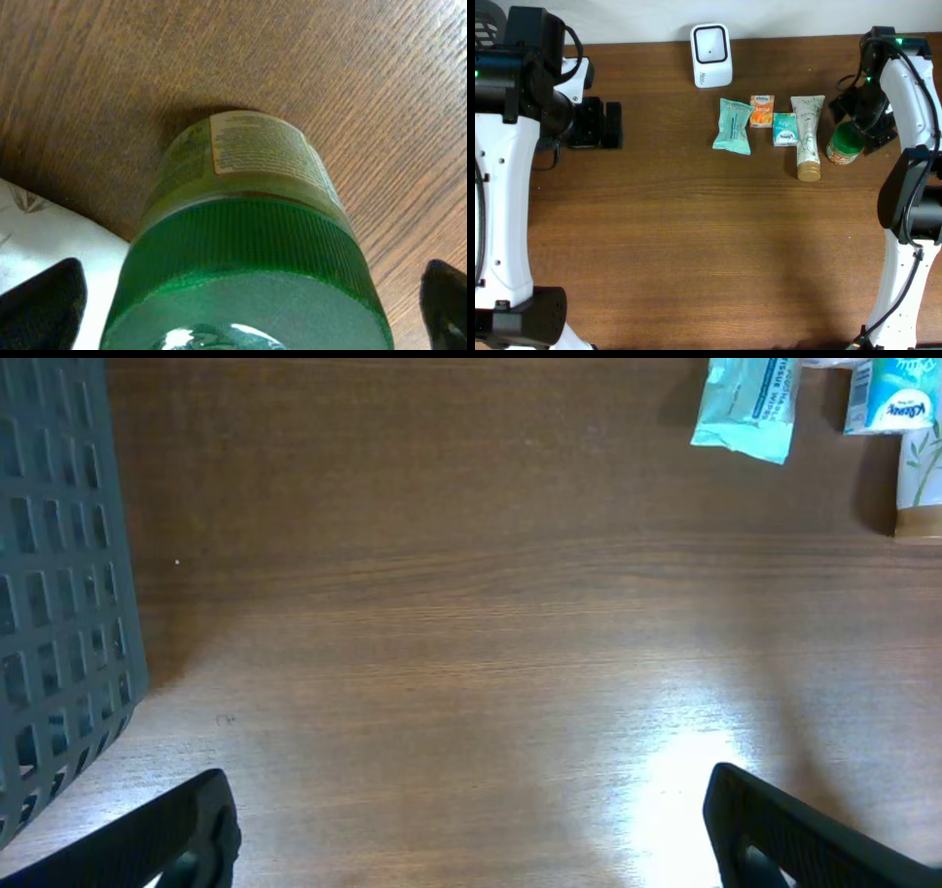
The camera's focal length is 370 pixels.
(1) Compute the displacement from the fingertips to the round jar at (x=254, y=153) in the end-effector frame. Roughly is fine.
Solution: Right: 2 mm; up: 24 mm; forward: 26 mm.
